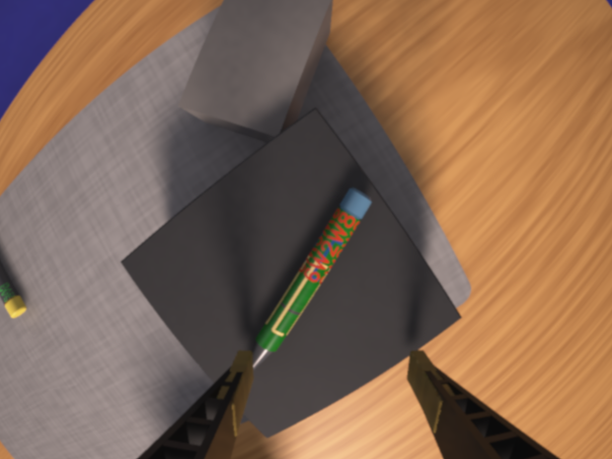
Can you tell how far the surface at (x=91, y=165) is from the camera in m?
Answer: 0.196 metres
Relative to the camera, is the surface at (x=159, y=14) farther off than the block seen at (x=259, y=56)?
Answer: yes
From the camera's viewpoint, is the pen seen at (x=311, y=274) closer in than the surface at (x=194, y=137)?
Answer: yes
depth check: the surface at (x=10, y=409) beyond the box seen at (x=259, y=255)?
Answer: yes
Distance, the block seen at (x=259, y=56) to the box seen at (x=259, y=255) in m?
Answer: 0.089 metres
How far does the surface at (x=194, y=137) sit from the pen seen at (x=311, y=274) in m?
Answer: 0.116 metres
